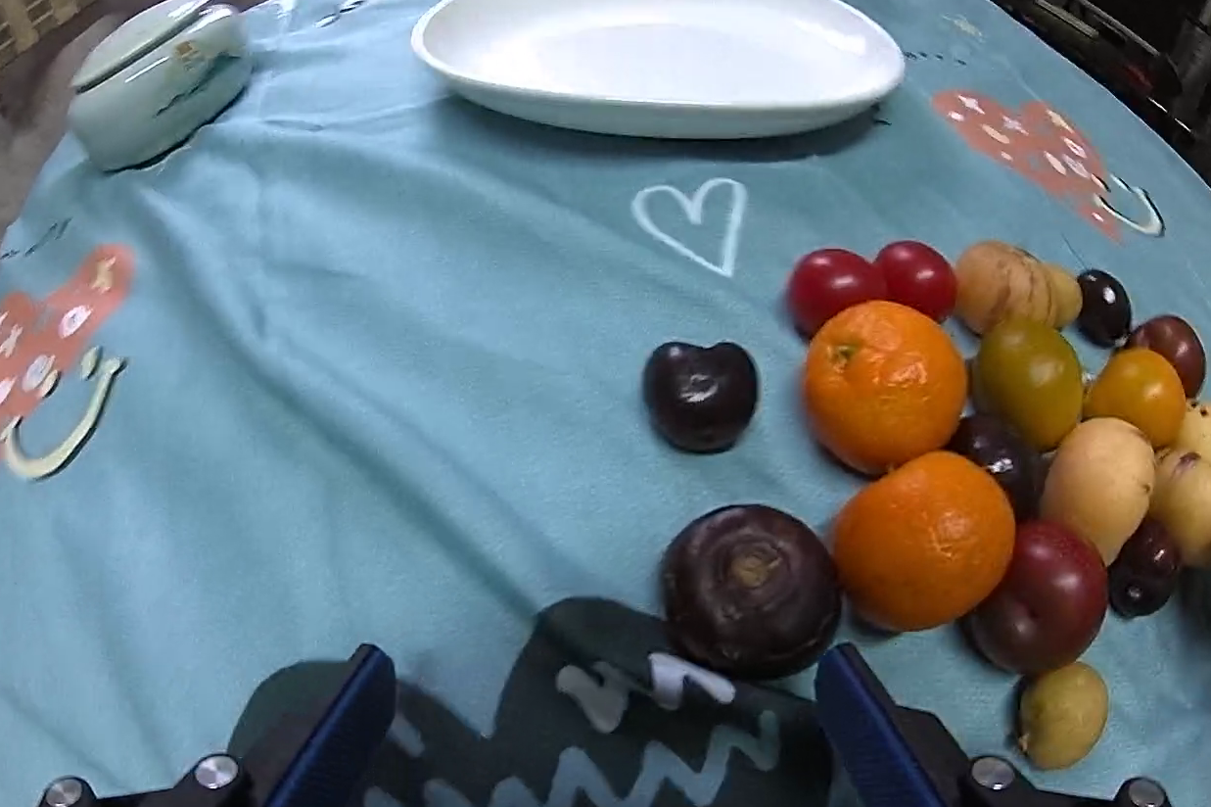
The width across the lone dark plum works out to 3.0 centimeters.
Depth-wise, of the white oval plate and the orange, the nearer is the orange.
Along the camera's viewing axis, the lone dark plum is 15.1 centimeters out.
